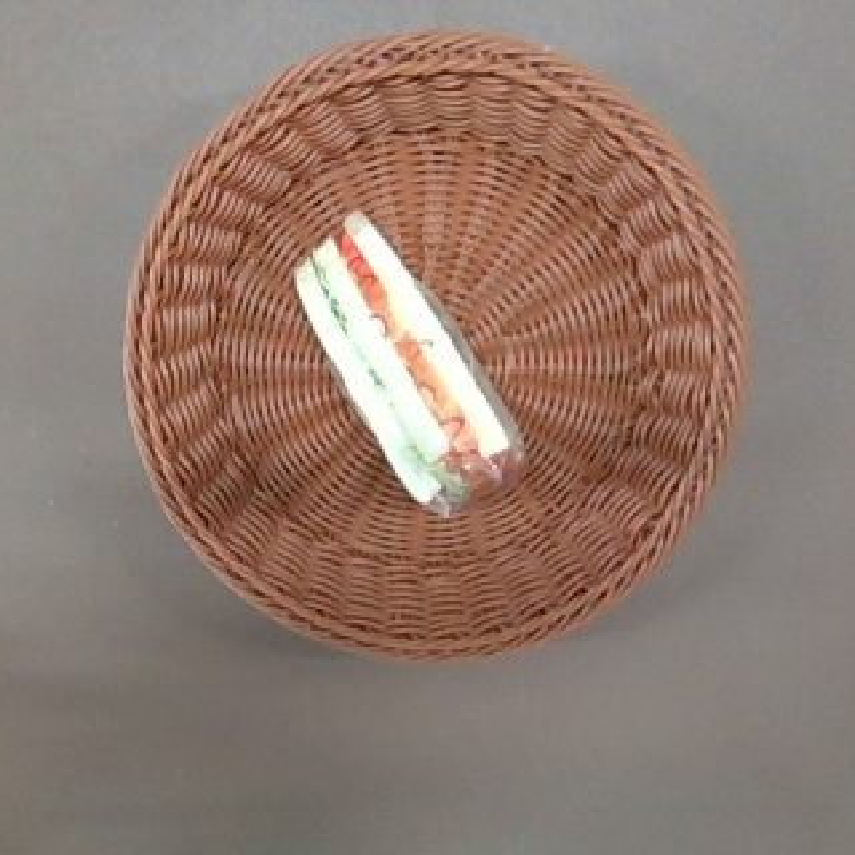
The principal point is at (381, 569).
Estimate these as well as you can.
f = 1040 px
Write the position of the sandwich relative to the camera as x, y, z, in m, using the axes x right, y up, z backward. (0.010, 0.089, -0.450)
